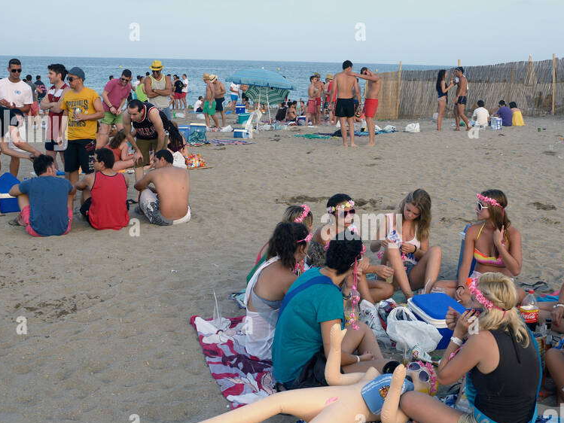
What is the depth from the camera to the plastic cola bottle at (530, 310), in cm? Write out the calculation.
Edge pixels: (524, 297), (535, 331)
Physical span across the view ≈ 25.3 cm
Span in the image = sqrt((535 - 524)^2 + (331 - 297)^2) = 36 px
Focal length ≈ 620 px
Distance = focal length * physical span / span in the image = 620 * 25.3 / 36 = 435.7 cm
